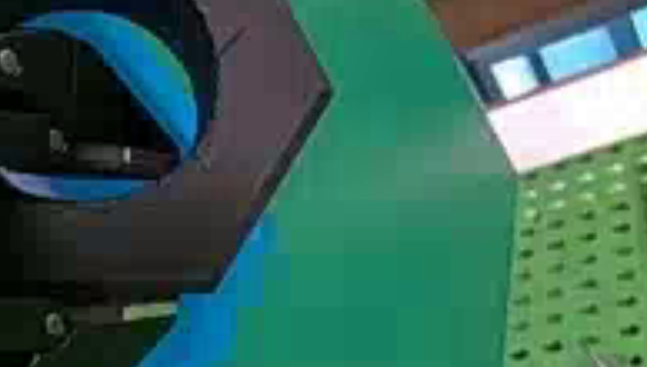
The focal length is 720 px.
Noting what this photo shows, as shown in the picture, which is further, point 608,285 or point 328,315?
point 608,285

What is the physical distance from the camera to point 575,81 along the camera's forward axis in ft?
5.169

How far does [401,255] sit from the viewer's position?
2.606 feet

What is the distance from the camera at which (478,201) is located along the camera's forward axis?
3.448 feet

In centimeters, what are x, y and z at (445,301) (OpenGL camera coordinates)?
(14.5, -14.1, -84.3)

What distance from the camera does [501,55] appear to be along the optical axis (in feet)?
11.353

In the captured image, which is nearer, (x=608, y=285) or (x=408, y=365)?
(x=408, y=365)

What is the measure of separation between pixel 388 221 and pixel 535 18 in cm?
198.9

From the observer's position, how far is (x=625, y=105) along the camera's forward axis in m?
1.395

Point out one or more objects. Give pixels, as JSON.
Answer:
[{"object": "nut", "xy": [265, 105]}]

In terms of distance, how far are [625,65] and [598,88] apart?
0.291 ft

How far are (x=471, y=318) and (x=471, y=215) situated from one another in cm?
17.7

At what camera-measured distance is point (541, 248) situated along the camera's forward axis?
3.460 ft

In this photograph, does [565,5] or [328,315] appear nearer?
[328,315]

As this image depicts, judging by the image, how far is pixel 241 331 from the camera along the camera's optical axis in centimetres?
54.6

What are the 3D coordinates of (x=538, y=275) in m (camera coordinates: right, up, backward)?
(0.313, -0.133, -1.012)

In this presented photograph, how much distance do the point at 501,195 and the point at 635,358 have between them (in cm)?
40.3

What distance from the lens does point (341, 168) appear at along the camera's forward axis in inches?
29.78
